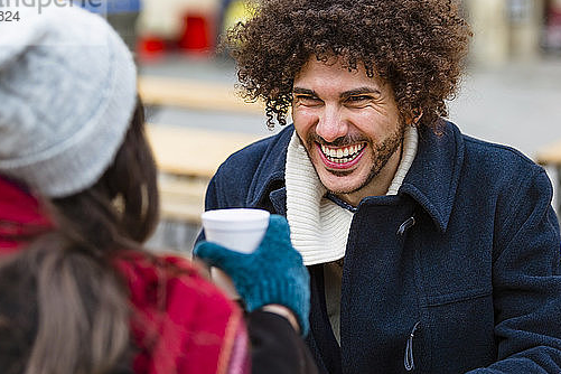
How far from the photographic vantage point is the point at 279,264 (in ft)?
10.6

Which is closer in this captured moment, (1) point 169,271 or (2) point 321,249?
(1) point 169,271

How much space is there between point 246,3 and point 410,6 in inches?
35.5

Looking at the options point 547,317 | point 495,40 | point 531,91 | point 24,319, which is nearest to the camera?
point 24,319

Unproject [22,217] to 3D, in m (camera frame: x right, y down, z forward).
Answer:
(-0.34, 0.04, 2.76)

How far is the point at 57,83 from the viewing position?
2716 mm

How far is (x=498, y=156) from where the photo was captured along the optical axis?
15.2ft

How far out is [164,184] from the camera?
1212cm

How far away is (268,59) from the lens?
195 inches

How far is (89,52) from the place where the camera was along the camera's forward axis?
9.21ft

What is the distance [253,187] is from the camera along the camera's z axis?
16.5 ft

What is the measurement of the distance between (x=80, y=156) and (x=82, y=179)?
5 cm

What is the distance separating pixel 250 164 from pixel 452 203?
30.5 inches

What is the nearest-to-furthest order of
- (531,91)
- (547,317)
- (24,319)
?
(24,319)
(547,317)
(531,91)

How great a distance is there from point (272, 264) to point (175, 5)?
1302 inches

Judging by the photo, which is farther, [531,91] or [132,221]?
[531,91]

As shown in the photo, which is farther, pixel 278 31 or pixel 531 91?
pixel 531 91

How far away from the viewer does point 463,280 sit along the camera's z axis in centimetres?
447

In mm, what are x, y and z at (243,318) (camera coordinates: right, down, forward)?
(-54, 193, 3062)

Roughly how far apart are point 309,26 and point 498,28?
92.5 feet

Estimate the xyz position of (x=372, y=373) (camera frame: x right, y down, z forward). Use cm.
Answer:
(20, 41, 457)

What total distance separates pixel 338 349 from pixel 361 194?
39 centimetres

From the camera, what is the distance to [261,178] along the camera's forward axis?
5.02 m
